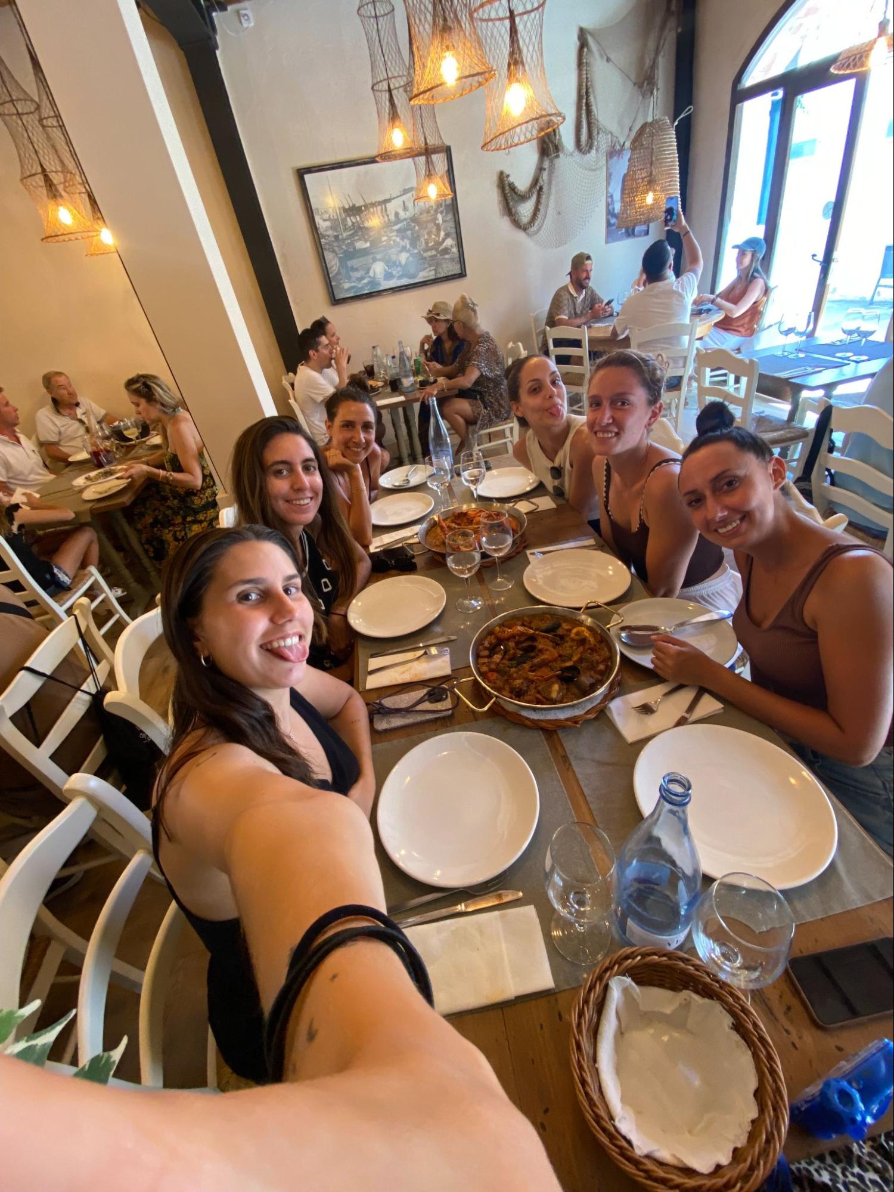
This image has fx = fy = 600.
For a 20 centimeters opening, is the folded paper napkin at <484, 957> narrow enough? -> yes
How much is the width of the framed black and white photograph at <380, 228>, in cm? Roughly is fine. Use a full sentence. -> The span of the framed black and white photograph at <380, 228> from edge to edge is 134 centimeters.
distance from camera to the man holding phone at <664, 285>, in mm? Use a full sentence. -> The depth of the man holding phone at <664, 285> is 3465 millimeters.
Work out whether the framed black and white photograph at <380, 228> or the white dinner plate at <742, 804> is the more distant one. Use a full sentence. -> Of the framed black and white photograph at <380, 228> and the white dinner plate at <742, 804>, the one farther from the camera is the framed black and white photograph.
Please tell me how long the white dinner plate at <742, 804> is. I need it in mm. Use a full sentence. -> The maximum extent of the white dinner plate at <742, 804> is roughly 294 millimeters.
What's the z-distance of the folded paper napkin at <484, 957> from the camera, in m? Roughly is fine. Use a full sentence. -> The folded paper napkin at <484, 957> lies at roughly 0.74 meters from the camera.
